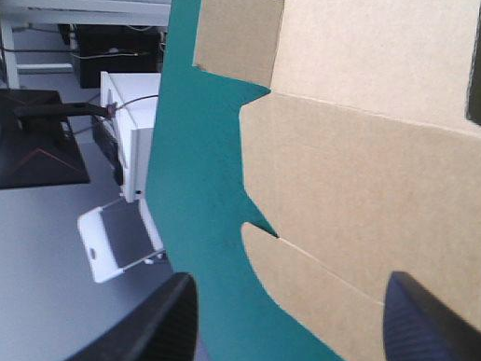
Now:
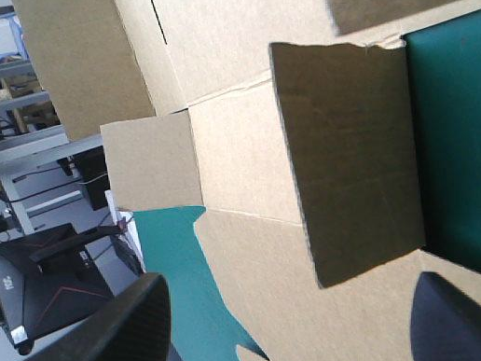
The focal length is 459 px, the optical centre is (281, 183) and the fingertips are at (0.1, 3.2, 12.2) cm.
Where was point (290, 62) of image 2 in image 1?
out of view
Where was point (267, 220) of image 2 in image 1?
[341, 108]
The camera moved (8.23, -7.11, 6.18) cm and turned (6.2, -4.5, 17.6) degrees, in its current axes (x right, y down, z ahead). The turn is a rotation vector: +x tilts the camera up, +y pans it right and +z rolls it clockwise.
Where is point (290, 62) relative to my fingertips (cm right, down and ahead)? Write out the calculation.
Match in image 1: out of view, so can't triangulate
Depth ≈ 15.8 cm
Right of the camera = (x - centre x) × depth / focal length = (290 - 281) × 15.8 / 459 = 0.3 cm
Down from the camera = (y - centre y) × depth / focal length = (62 - 183) × 15.8 / 459 = -4.2 cm
Offset = (right, down, depth) - fingertips = (0.3, -4.2, 15.8) - (0.1, 3.2, 12.2) = (0.2, -7.4, 3.6) cm
Between the fingers? no
